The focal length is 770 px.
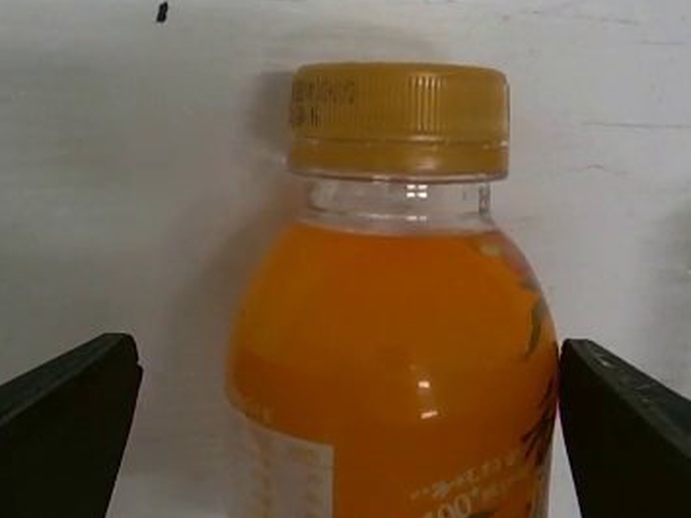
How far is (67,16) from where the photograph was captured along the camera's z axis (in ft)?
0.464

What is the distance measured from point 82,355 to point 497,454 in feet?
0.233

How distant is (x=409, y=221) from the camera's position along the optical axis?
0.124 metres

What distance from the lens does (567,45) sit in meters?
0.163

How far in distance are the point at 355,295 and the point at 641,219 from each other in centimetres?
9.9

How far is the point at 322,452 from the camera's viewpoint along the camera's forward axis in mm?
116

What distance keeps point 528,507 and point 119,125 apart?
104 mm

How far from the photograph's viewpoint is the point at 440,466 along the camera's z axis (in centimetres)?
11.5

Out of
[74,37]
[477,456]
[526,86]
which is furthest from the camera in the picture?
[526,86]

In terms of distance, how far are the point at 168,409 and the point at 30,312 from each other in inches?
1.53

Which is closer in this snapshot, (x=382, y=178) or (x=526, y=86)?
(x=382, y=178)

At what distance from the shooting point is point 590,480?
126 mm

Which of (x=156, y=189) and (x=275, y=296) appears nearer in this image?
(x=275, y=296)

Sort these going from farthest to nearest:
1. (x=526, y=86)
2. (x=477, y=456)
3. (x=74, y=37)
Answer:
(x=526, y=86), (x=74, y=37), (x=477, y=456)

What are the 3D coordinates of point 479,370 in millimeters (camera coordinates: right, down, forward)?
(21, 17, 117)

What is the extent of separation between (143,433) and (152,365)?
19 mm

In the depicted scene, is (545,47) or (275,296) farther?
(545,47)

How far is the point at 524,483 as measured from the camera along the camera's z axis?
126 mm

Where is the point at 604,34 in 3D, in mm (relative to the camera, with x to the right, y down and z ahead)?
(56, -49, 163)

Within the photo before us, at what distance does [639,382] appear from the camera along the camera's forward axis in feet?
0.376

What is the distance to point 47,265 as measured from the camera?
16.1 centimetres

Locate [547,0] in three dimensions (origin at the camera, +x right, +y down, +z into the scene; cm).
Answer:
(4.2, -5.4, 15.8)

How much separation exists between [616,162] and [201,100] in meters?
0.096
